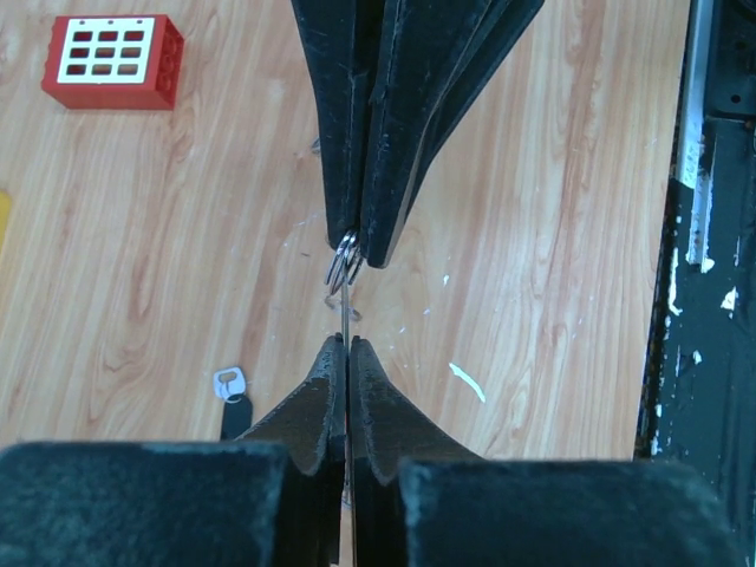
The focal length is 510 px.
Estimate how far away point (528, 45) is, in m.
0.38
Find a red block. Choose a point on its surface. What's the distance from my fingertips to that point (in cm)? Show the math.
Where the fingertips would meet: at (349, 348), depth ≈ 14.9 cm
Red block: at (113, 62), depth ≈ 38.8 cm
Ahead = object depth - fingertip depth = 38.8 - 14.9 = 23.9 cm
Right of the fingertips ≈ -18.3 cm
Down from the fingertips ≈ -19.1 cm
Straight-line distance = √(ahead² + right² + down²) = √(23.9² + (-18.3)² + (-19.1)²) = 35.6 cm
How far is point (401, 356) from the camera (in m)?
0.36
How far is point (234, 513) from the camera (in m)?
0.03
